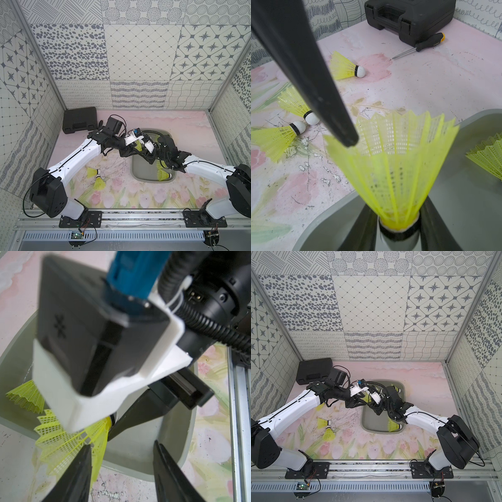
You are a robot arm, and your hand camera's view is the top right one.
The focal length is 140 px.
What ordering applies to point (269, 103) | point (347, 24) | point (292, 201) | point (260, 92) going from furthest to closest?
point (347, 24)
point (260, 92)
point (269, 103)
point (292, 201)

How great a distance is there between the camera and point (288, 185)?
10.64 inches

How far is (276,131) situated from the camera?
28.9 cm

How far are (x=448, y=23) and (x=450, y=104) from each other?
31.6cm

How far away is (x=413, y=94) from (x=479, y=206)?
22.6 centimetres

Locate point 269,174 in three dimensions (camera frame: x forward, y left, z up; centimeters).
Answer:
(29.0, 19.2, -8.3)

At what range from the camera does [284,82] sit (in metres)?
0.428

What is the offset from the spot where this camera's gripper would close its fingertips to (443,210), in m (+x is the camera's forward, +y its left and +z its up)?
(0.096, -0.081, -0.064)

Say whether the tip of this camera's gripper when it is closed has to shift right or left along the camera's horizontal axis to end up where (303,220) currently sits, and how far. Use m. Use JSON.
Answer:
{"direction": "left", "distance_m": 0.123}

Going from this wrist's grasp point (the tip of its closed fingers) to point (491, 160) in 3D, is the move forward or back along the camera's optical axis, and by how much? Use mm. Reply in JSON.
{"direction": "forward", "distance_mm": 75}

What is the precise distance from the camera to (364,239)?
6.5 cm

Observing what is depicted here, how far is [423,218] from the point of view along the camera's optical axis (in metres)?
0.072

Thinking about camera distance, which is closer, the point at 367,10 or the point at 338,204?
the point at 338,204

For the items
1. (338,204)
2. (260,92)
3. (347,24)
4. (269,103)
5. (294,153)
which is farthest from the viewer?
(347,24)

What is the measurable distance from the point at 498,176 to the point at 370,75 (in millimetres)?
331

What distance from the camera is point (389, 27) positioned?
431mm

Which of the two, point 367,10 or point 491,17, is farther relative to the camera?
point 367,10

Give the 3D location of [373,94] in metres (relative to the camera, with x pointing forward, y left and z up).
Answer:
(0.336, 0.004, 0.068)

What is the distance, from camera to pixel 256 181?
0.943ft

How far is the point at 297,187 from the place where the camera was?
0.264m

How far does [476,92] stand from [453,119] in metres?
0.095

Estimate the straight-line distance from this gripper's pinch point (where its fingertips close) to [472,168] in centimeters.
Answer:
17.9

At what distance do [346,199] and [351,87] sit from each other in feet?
0.846

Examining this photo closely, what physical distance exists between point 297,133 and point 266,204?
118mm

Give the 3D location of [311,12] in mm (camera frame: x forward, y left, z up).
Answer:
(496, 212, 352)

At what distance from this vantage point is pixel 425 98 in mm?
299

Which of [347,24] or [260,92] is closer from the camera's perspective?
[260,92]
